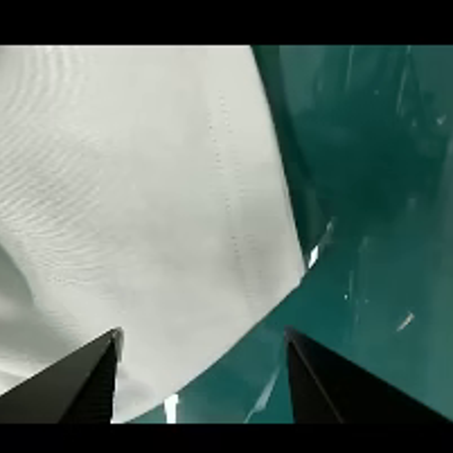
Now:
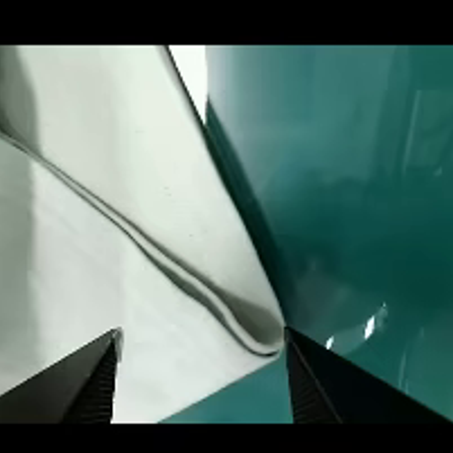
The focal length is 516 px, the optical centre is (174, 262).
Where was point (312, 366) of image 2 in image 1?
on the gripper
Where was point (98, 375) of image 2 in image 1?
on the gripper
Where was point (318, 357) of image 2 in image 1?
on the gripper
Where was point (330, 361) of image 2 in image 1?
on the gripper
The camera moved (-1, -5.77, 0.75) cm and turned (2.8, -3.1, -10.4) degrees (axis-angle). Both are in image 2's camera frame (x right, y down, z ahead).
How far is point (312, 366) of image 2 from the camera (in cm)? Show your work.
Same point in image 1: it moves with the camera, so can't triangulate
Depth ≈ 13.4 cm
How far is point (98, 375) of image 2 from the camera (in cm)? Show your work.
Same point in image 1: it moves with the camera, so can't triangulate
Depth ≈ 14.1 cm
